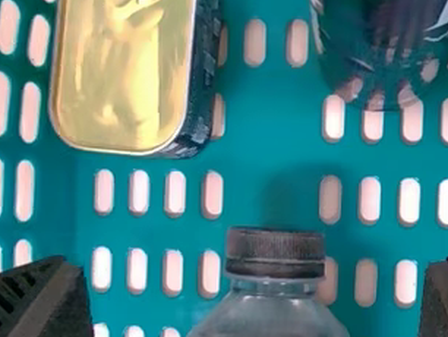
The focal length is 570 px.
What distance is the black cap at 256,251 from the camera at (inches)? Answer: 8.4
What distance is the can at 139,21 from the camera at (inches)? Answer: 8.9
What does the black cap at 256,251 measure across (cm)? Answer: 1.8
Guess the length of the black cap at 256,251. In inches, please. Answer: 1.5
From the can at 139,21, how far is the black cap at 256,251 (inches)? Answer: 4.0
